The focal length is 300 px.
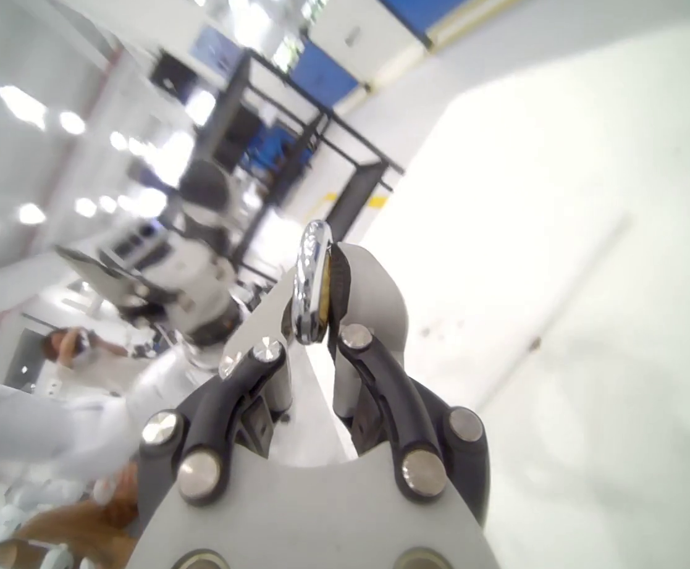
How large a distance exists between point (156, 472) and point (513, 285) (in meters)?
0.324

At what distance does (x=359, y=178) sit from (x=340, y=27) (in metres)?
2.297

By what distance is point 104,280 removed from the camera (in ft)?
0.696

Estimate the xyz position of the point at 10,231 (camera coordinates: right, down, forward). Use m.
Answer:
(-5.073, -0.785, 3.834)

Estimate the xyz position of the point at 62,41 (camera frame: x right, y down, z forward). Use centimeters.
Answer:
(-346.1, -297.7, 294.2)

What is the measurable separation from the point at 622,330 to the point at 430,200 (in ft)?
1.079

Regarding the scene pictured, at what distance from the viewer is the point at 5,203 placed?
139.03 inches

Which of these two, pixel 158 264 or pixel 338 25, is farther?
pixel 338 25

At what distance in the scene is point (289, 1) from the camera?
337.8cm

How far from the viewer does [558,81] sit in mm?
360

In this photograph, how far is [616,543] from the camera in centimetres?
17.0

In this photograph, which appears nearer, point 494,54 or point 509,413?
point 509,413

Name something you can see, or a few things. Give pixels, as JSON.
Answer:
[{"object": "brass lock", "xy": [321, 303]}]

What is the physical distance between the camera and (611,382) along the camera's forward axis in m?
0.210

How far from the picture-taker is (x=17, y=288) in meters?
4.068

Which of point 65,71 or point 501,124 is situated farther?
point 65,71

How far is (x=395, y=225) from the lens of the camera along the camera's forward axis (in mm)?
547

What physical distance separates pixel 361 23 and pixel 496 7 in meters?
1.202
